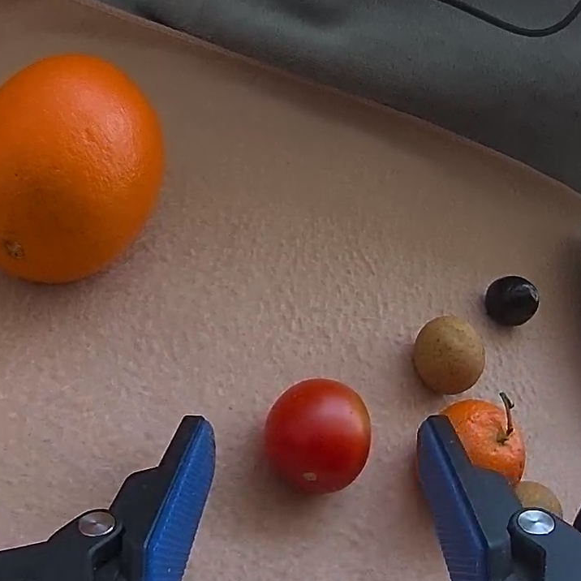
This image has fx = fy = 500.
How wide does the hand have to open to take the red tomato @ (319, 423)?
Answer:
2.9 cm
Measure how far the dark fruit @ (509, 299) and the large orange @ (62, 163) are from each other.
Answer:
18.5 cm
